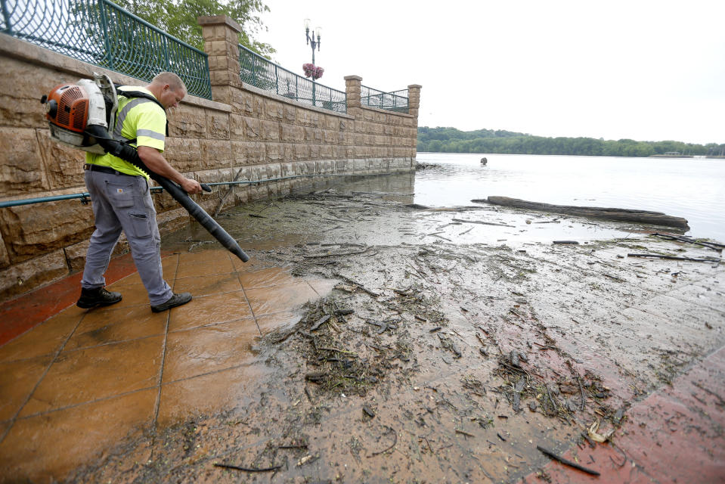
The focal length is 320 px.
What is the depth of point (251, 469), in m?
1.409
